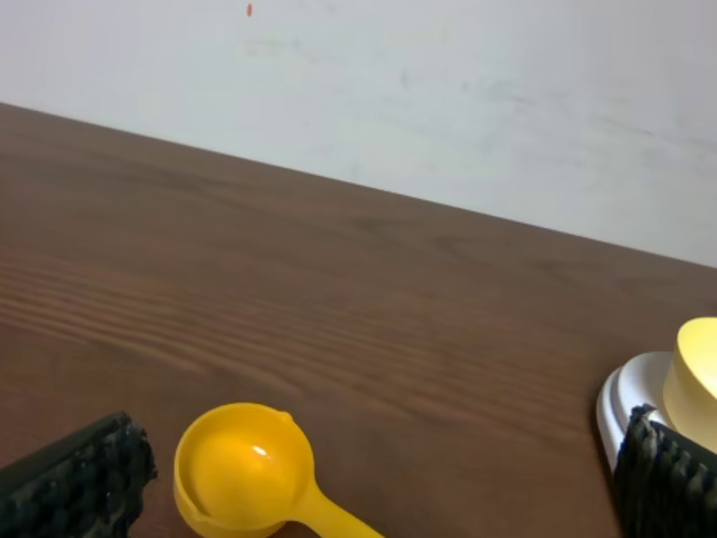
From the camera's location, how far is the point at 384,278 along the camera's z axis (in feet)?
1.480

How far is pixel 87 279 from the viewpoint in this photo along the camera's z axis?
0.379 meters

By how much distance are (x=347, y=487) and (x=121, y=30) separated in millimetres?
550

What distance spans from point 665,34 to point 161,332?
0.546m

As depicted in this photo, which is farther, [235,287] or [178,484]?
[235,287]

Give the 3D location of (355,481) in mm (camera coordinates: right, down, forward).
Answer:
(-1, 117, 274)

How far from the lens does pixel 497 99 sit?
21.47 inches

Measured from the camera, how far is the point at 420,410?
0.325 meters

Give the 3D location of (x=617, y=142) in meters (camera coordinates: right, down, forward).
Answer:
(0.293, -0.143, 0.548)

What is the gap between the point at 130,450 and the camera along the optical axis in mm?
95

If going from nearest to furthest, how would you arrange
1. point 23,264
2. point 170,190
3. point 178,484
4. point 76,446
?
point 76,446
point 178,484
point 23,264
point 170,190

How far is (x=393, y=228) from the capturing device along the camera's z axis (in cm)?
53.7

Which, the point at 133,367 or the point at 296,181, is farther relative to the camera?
the point at 296,181

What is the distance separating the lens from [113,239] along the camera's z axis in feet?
1.407

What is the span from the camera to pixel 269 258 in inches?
17.52

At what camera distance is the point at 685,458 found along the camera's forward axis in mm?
77

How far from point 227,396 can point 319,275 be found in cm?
15.4

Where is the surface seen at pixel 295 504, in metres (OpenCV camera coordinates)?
(-0.029, 0.110, 0.234)

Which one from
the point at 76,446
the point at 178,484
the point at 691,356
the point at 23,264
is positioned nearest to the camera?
the point at 76,446

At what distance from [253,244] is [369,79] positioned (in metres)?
0.236

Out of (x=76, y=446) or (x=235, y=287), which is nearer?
(x=76, y=446)

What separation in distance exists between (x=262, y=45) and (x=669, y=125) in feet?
1.497

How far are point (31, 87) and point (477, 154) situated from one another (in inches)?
21.10
